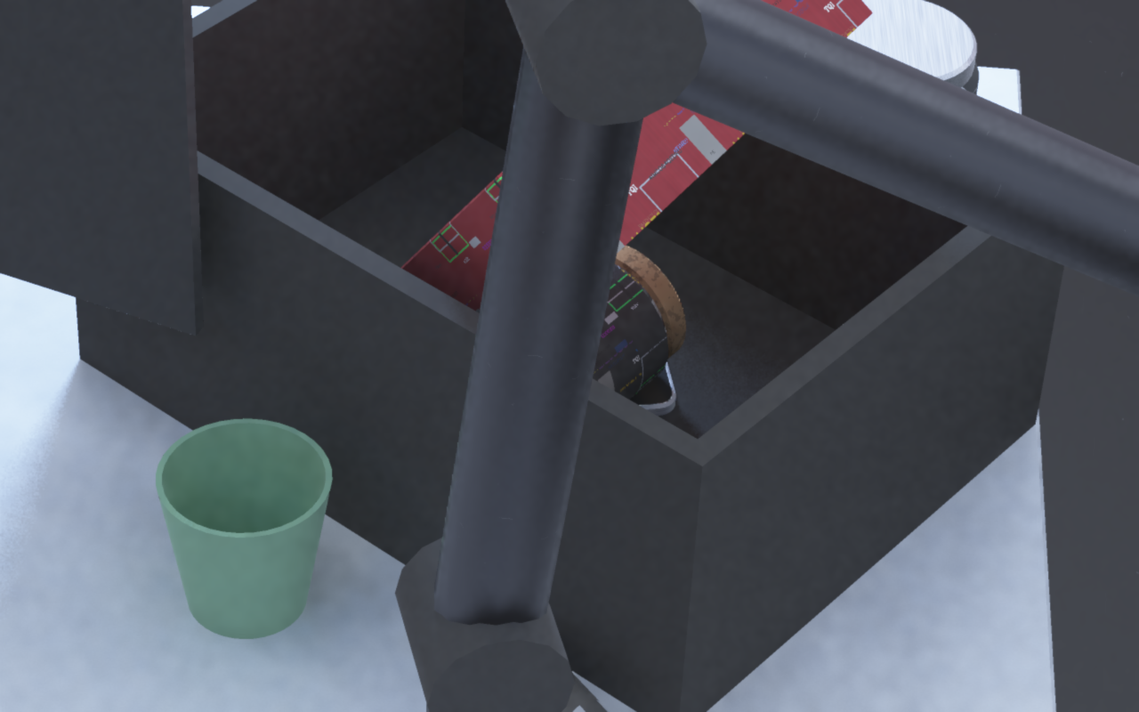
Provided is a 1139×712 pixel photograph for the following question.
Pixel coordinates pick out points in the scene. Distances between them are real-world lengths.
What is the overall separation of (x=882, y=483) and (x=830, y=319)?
0.190 metres

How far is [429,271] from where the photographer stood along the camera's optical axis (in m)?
1.534

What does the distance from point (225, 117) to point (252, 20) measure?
0.054m

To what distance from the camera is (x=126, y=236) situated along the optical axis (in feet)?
5.088

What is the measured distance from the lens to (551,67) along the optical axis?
108.1 cm

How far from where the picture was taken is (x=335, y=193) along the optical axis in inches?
70.82

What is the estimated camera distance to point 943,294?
5.010 ft

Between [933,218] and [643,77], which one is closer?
[643,77]

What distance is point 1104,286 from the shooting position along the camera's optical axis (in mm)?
2828

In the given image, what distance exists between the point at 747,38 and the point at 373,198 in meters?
0.726

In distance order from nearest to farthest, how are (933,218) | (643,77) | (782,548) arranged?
(643,77)
(782,548)
(933,218)

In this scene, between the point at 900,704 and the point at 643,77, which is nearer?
the point at 643,77

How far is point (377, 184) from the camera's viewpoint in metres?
1.825

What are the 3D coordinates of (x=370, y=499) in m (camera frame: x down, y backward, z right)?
(0.070, -1.589, -0.097)

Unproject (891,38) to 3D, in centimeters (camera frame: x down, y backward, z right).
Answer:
(-16.7, -172.1, 17.0)

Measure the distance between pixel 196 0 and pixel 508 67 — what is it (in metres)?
1.336

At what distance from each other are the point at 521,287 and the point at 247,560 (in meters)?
0.389

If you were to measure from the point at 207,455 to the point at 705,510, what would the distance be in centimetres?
26.5

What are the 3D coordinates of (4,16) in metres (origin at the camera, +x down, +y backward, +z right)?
(-0.156, -1.497, -0.260)

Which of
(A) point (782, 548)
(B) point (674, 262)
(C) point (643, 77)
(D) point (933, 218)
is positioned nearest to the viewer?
(C) point (643, 77)

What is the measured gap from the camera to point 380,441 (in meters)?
1.559

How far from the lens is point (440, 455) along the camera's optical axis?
5.026ft
